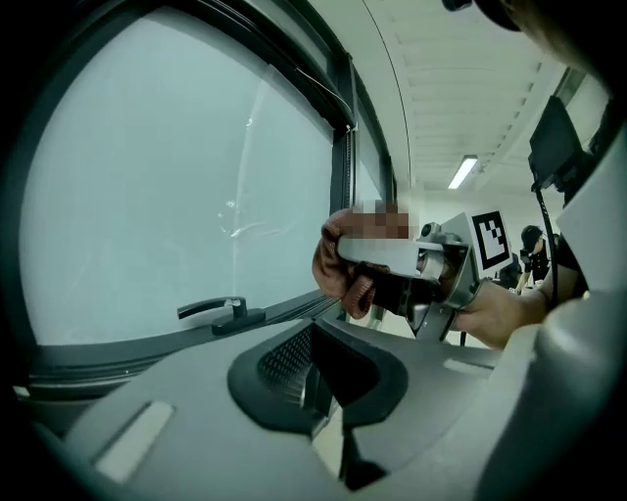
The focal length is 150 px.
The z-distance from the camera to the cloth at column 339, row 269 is 15 cm.
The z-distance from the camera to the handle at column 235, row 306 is 25 cm.
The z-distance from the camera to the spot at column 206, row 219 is 24 cm.
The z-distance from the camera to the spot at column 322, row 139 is 53 cm.
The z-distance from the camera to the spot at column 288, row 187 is 40 cm.
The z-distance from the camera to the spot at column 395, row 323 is 214 cm.
